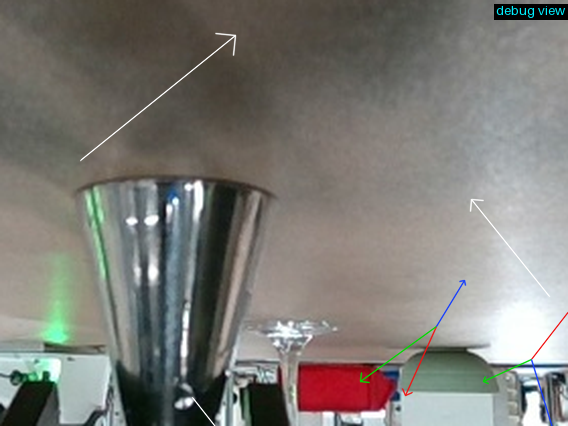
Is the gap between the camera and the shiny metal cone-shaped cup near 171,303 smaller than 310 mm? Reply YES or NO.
YES

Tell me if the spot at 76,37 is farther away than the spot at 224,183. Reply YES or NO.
NO

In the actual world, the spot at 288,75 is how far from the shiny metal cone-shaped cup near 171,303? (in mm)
My estimate is 63 mm.

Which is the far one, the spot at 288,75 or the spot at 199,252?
The spot at 199,252 lies farther out.

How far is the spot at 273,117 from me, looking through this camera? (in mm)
It's roughly 108 mm from the lens.

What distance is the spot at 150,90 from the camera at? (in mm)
It's roughly 97 mm from the lens.

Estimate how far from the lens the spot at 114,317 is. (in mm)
About 147 mm from the camera.

